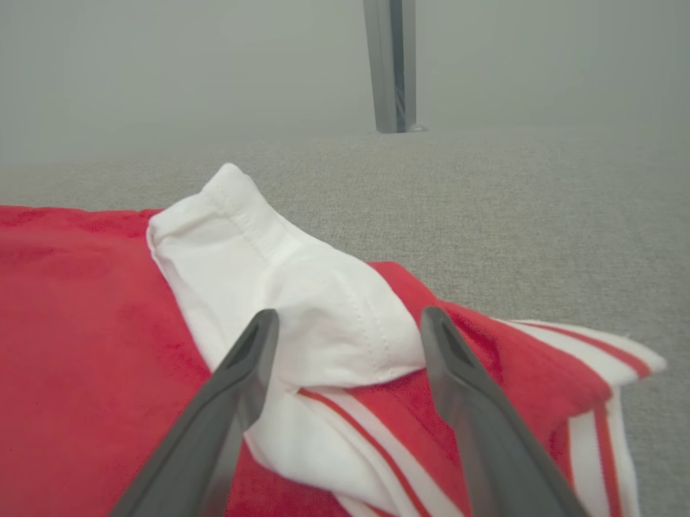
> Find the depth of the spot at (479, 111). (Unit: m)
0.575
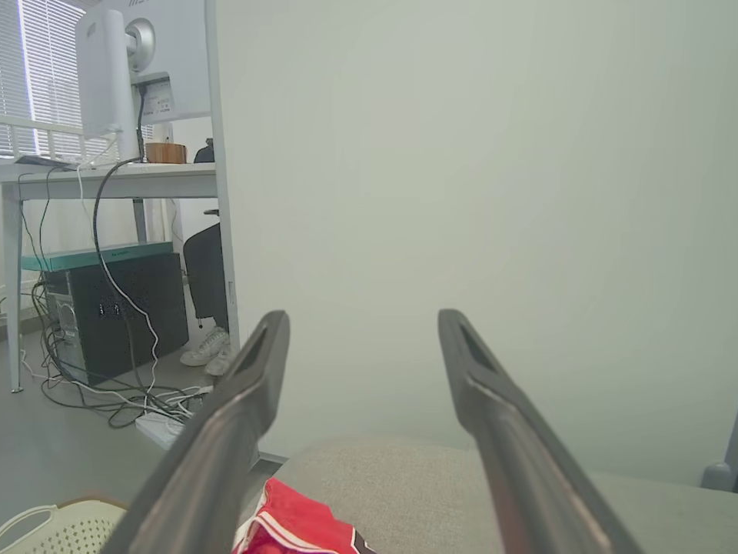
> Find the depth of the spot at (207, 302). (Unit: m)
1.555
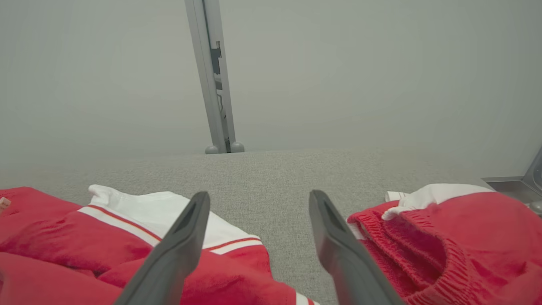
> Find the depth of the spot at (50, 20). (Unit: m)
0.536
